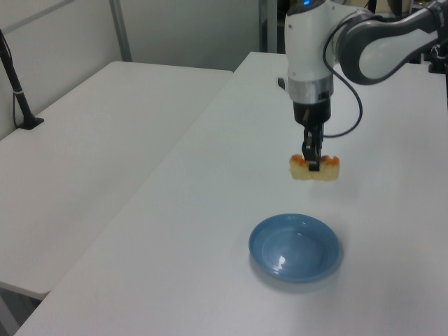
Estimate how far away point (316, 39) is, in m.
0.753
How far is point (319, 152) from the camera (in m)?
0.954
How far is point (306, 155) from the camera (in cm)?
89.2
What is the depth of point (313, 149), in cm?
86.3
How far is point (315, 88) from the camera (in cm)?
80.7
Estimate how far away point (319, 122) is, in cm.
85.9
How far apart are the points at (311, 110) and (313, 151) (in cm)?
8.6
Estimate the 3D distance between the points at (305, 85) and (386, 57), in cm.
16.1
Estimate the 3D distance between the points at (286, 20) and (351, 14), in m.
0.114
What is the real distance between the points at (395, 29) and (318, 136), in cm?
27.3
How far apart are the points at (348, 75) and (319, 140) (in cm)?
19.2
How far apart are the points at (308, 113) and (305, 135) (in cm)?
5.1
